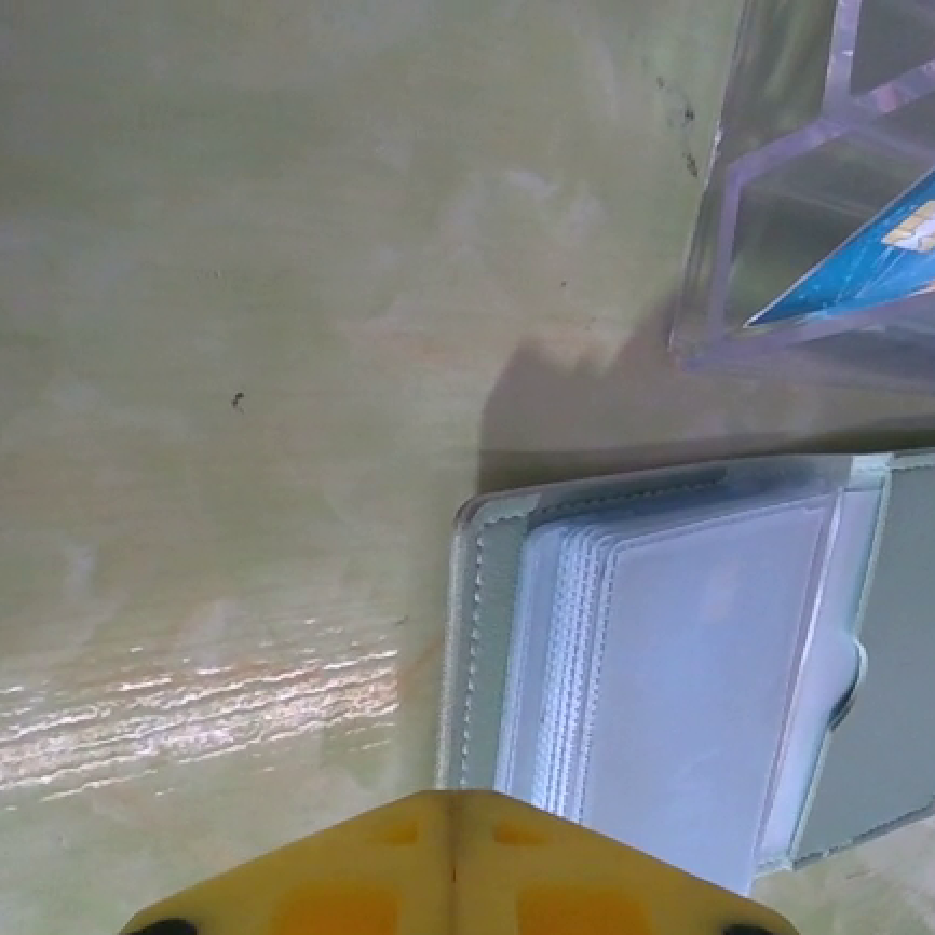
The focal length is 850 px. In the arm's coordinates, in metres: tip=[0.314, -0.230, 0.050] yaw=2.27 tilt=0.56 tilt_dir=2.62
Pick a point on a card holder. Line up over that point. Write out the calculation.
Card holder: pixel (748, 670)
Going straight down, the gripper lands at: (327, 647)
Offset right in the image ≈ 0.078 m
Offset up in the image ≈ -0.019 m
Image right, in the arm's axes = (cos(yaw), sin(yaw)) = (cos(2.27), sin(2.27)) = (-0.644, 0.765)
Image up, in the arm's axes = (-sin(yaw), cos(yaw)) = (-0.765, -0.644)
Move = offset right × image right + offset up × image up = 0.078 × (-0.644, 0.765) + (-0.019) × (-0.765, -0.644) = (-0.036, 0.072) m
New position = tip + move = (0.314, -0.230) + (-0.036, 0.072) = (0.278, -0.158) m
Distance to move = √((-0.036)² + 0.072²) = 0.080 m
Lined up before moving (within 0.02 m)? 0.080 ≥ 0.02, so no
